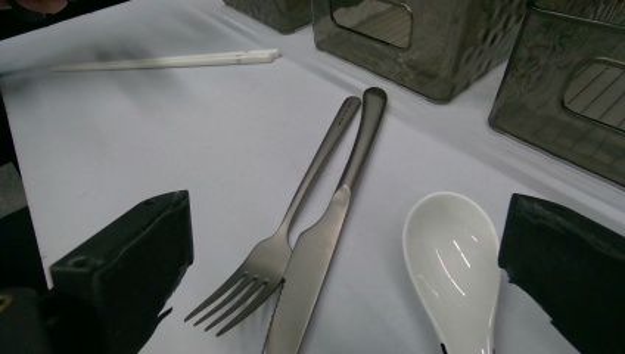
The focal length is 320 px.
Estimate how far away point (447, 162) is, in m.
0.195
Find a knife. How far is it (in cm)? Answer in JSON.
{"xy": [313, 250], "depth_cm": 16.4}
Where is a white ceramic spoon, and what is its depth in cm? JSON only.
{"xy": [450, 236], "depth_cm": 14.6}
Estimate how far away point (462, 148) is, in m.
0.201
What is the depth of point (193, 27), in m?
0.387
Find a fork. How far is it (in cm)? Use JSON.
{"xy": [254, 279], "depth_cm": 15.8}
